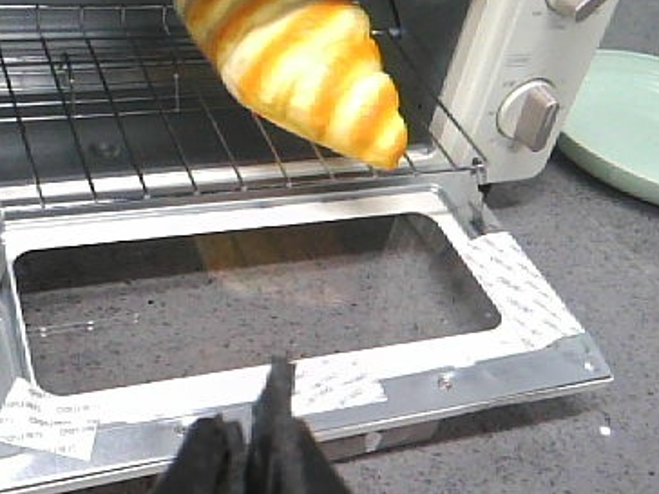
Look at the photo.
- depth offset the spot at pixel column 647, row 232 relative to the spot at pixel column 471, row 266: 12cm
- the spot at pixel column 487, row 433 z distance from camera: 42cm
- d_depth(the spot at pixel column 442, row 78, the spot at pixel column 283, row 489): 41cm
